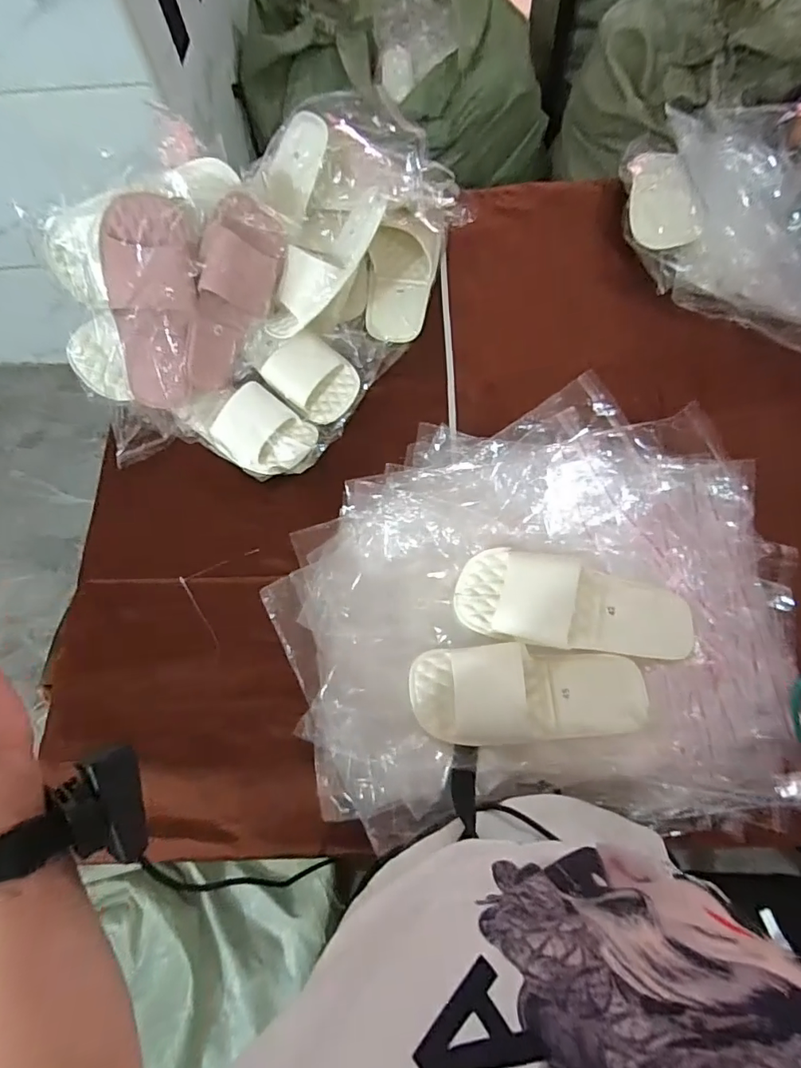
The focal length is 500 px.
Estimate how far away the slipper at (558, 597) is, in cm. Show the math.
Edge pixels: (455, 589), (694, 623)
Actual size parallel to the image plane ~ 24.9 cm
Apparent size = sqrt((694 - 455)**2 + (623 - 589)**2) = 241 px
Distance = focal length * actual size / apparent size = 500 * 24.9 / 241 = 51.7 cm
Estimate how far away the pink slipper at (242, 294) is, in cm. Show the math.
Edge pixels: (243, 193), (223, 389)
Actual size parallel to the image plane ~ 25.7 cm
Apparent size = sqrt((243 - 223)**2 + (389 - 193)**2) = 197 px
Distance = focal length * actual size / apparent size = 500 * 25.7 / 197 = 65.2 cm
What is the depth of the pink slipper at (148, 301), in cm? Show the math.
Edge pixels: (148, 192), (148, 406)
Actual size parallel to the image plane ~ 26.2 cm
Apparent size = 406 - 192 = 214 px
Distance = focal length * actual size / apparent size = 500 * 26.2 / 214 = 61.2 cm
